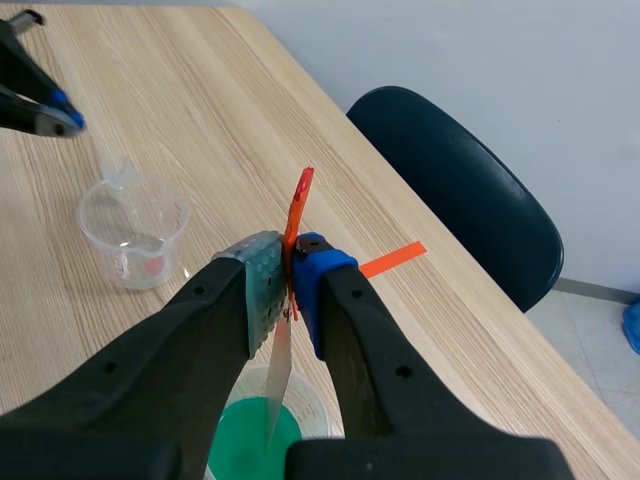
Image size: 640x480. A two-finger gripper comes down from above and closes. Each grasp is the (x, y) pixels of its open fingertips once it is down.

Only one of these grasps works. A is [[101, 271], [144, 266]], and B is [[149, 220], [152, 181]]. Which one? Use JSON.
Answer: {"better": "B", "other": "finger_hits_object"}

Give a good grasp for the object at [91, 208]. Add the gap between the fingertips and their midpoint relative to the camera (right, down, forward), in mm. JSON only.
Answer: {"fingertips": [[70, 239], [112, 234]], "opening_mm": 35, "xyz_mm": [-214, -1, 355]}

